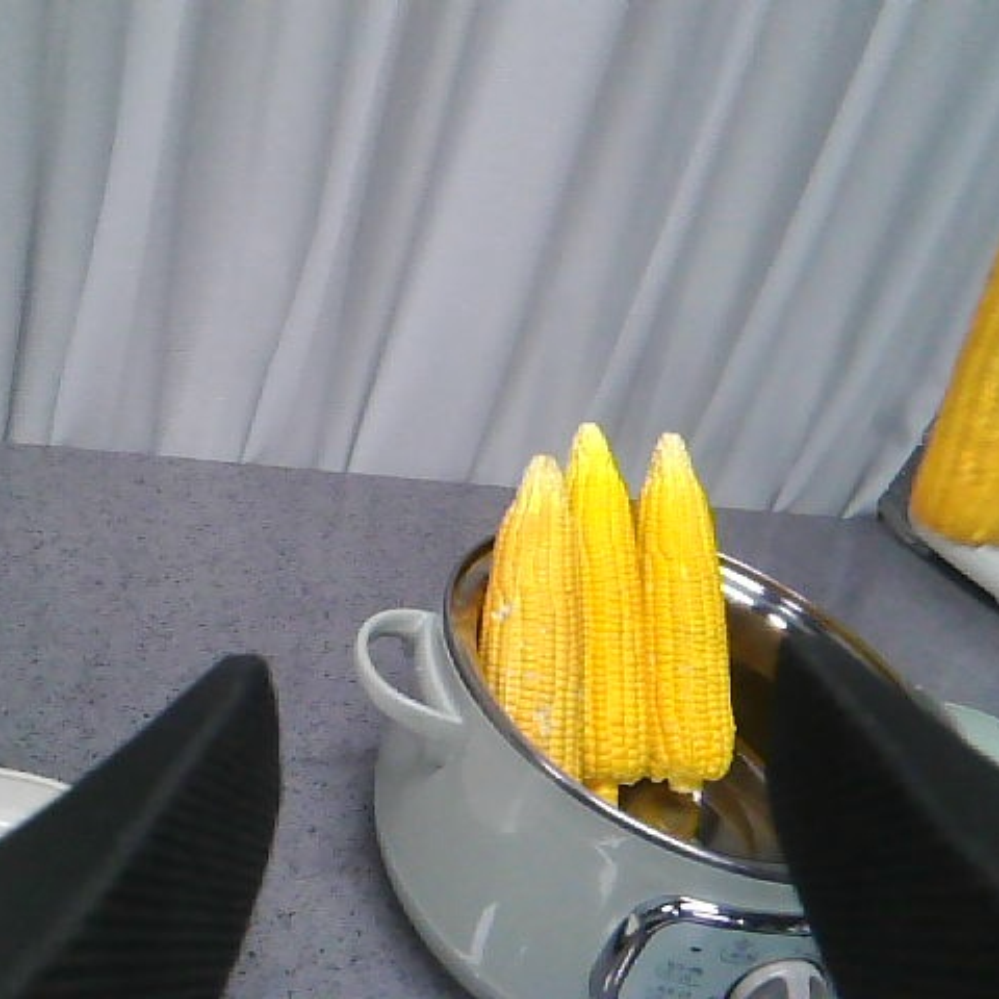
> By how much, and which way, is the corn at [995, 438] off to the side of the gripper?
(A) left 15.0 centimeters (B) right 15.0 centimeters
(B)
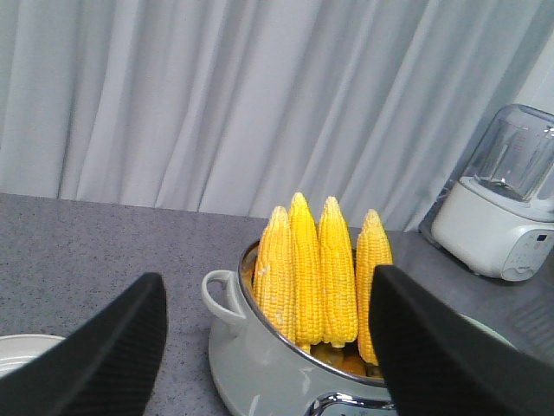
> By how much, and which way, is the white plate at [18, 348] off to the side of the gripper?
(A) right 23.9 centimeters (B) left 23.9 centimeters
(B)
